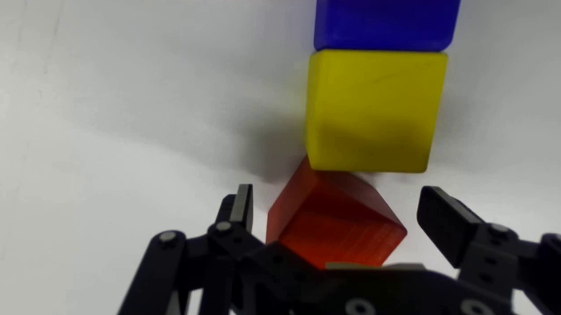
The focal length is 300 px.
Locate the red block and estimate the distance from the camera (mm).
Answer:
(337, 228), 140 mm

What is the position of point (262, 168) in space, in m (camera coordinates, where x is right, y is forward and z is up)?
(-0.011, 0.184, -0.006)

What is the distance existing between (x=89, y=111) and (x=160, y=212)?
7.3cm

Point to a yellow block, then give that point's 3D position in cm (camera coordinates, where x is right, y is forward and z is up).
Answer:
(375,111), at (3.8, 12.4, 1.9)

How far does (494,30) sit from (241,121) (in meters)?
0.142

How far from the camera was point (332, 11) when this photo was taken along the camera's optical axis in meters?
0.114

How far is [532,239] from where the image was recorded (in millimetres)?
197

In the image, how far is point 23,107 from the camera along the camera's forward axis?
0.174m

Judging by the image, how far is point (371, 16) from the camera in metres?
0.114

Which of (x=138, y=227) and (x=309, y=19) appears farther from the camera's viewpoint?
(x=138, y=227)

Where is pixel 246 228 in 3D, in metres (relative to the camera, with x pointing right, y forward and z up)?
(-0.014, 0.124, -0.029)

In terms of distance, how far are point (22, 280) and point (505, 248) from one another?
28.2 cm

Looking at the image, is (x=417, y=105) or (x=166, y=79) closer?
(x=417, y=105)

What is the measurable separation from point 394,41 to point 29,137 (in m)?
0.206

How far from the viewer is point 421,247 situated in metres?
0.199

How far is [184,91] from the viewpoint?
17.1 cm

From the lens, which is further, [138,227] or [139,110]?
[138,227]

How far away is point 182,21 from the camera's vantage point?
16.0 centimetres

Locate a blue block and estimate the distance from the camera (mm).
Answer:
[387,22], 115 mm

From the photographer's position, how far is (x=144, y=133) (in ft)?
0.583
